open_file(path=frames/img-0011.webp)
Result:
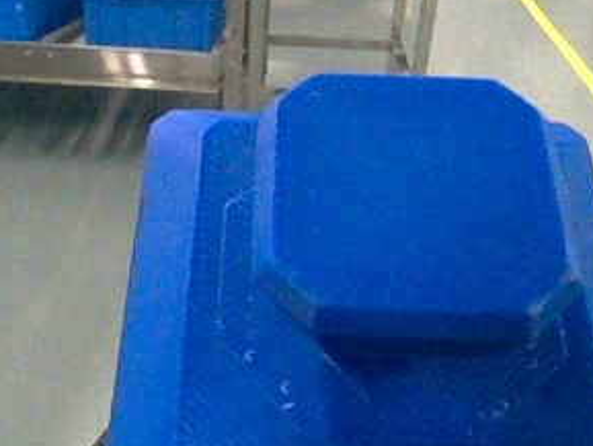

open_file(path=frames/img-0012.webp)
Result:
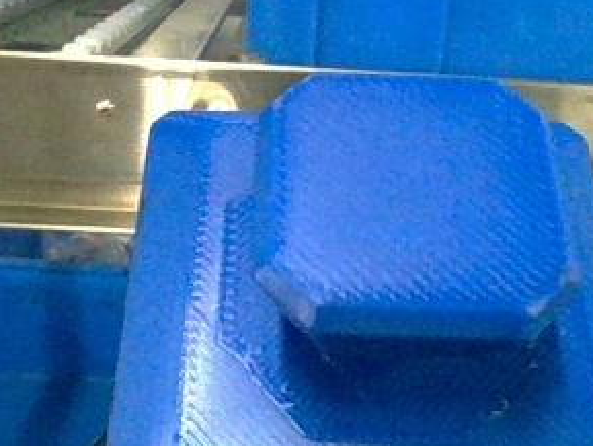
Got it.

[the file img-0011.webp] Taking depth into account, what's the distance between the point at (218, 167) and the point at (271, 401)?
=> 2.5 centimeters
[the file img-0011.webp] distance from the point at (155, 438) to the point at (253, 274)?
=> 1.5 centimeters
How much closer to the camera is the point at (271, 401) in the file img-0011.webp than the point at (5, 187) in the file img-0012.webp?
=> 40.2 centimeters
